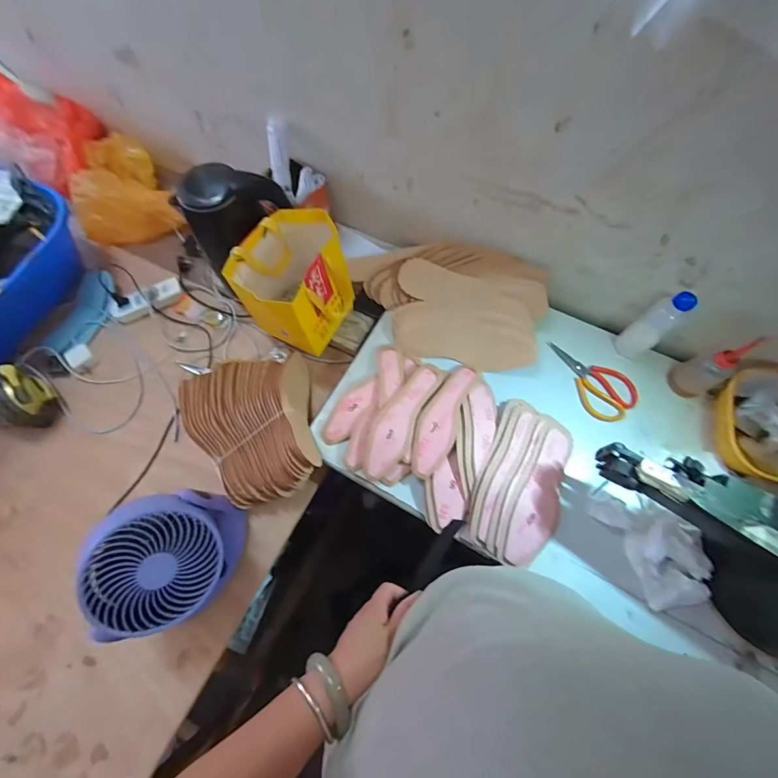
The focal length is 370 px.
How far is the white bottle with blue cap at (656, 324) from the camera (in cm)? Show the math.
Edges: (619, 355), (693, 292)
Actual size ≈ 17.8 cm
Size in the image = √((693 − 619)² + (355 − 292)²) = 97 px
Depth = focal length × actual size / size in the image = 370 × 17.8 / 97 = 67.9 cm
